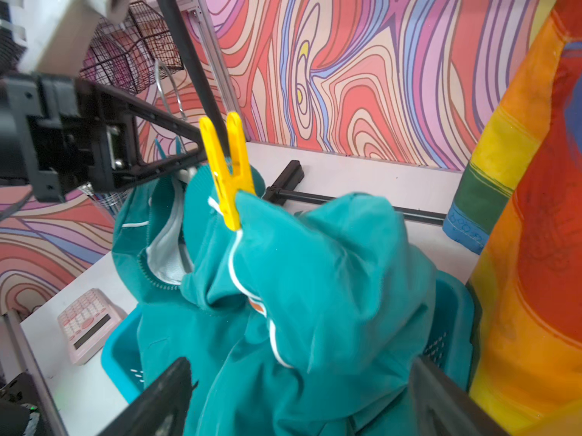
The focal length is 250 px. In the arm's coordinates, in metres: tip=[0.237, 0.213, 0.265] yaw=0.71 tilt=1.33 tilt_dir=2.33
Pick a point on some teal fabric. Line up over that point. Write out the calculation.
Teal fabric: pixel (257, 399)
Going straight down, the gripper lands at: (327, 432)
Error right in the image ≈ -0.036 m
Error up in the image ≈ 0.010 m
Image right, in the arm's axes = (cos(yaw), sin(yaw)) = (cos(0.71), sin(0.71)) = (0.758, 0.652)
Image up, in the arm's axes = (-sin(yaw), cos(yaw)) = (-0.652, 0.758)
Move = error right * image right + error up * image up = -0.036 * (0.758, 0.652) + 0.010 * (-0.652, 0.758) = (-0.034, -0.016) m
Target = tip + move = (0.237, 0.213) + (-0.034, -0.016) = (0.203, 0.197) m
Length of the move = sqrt((-0.034)^2 + (-0.016)^2) = 0.038 m
Lined up before moving (within 0.02 m)? 0.038 >= 0.02, so no
